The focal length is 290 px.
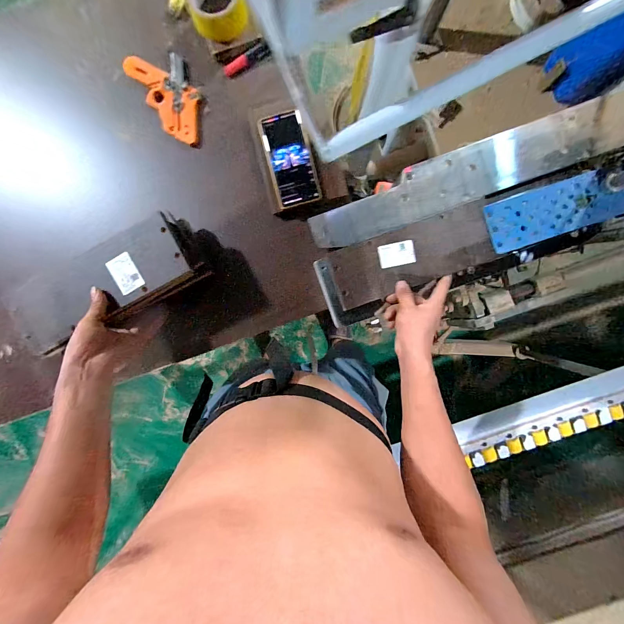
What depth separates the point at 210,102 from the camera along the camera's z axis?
0.57 m

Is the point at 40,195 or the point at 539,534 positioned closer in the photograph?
the point at 40,195

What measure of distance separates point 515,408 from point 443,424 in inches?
13.39

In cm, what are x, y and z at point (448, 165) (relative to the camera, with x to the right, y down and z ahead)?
(24.2, -25.9, 52.3)

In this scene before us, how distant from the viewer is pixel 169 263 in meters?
0.48

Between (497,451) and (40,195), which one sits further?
(40,195)

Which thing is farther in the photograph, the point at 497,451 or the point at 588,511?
the point at 588,511

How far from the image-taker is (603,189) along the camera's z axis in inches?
18.35

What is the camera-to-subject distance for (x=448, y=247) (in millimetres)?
537

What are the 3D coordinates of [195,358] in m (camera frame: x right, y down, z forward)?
(-0.584, 0.235, 1.482)

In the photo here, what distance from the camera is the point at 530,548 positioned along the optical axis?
1567 millimetres

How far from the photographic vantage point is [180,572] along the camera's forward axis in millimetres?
209

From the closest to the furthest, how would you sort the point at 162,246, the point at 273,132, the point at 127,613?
the point at 127,613 < the point at 162,246 < the point at 273,132

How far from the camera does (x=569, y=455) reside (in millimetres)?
1570

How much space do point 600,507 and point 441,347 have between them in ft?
5.10

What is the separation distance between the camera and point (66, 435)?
0.38 metres

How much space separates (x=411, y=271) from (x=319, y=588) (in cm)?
45.5

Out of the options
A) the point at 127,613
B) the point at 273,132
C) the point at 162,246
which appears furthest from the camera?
the point at 273,132

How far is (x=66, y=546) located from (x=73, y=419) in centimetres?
13.9

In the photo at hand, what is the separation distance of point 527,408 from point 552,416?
0.05m

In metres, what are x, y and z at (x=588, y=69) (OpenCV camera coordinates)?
(0.607, -0.532, 0.648)

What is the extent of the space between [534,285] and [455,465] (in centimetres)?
41.9

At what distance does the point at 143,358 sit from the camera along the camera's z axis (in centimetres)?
53.6
